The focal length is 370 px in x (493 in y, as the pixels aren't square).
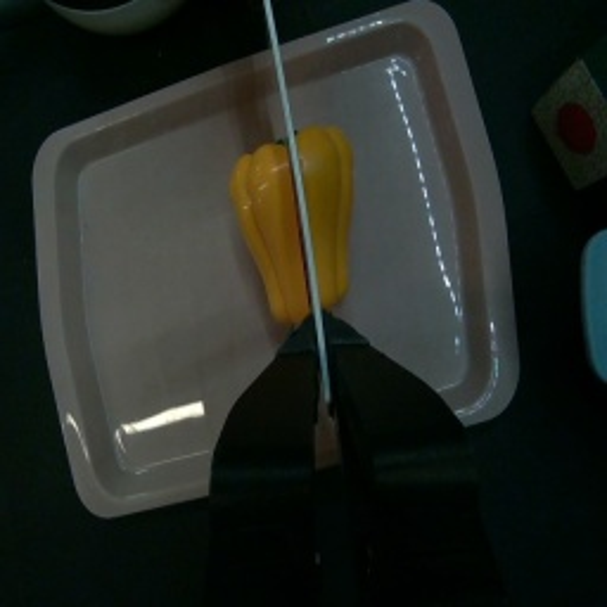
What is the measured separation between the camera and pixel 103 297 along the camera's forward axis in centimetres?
21.0

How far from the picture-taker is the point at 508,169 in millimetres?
187

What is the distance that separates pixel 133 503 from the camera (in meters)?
0.190

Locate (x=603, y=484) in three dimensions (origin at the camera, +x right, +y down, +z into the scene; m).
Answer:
(0.140, 0.063, 0.172)

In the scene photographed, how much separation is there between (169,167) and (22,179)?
3.79 inches

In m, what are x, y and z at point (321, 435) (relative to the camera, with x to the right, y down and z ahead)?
(0.009, 0.047, 0.179)

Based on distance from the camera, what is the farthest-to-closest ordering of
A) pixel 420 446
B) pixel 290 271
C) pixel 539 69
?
pixel 539 69
pixel 290 271
pixel 420 446

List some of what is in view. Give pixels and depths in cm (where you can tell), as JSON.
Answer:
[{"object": "squash", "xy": [292, 219]}, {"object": "pink board", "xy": [143, 285], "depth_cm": 20.8}, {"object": "knife", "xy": [302, 193]}]

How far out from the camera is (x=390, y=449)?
0.241 feet

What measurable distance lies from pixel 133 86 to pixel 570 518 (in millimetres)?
288

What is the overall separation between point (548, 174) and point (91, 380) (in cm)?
25.4

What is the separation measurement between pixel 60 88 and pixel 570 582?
340mm

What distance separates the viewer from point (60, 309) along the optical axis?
0.202 meters

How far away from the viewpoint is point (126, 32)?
20.1cm

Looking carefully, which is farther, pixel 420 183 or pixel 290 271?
pixel 420 183

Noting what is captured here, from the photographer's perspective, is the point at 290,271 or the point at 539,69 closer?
the point at 290,271

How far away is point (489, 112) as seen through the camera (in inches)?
7.48

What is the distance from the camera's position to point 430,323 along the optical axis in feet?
0.605
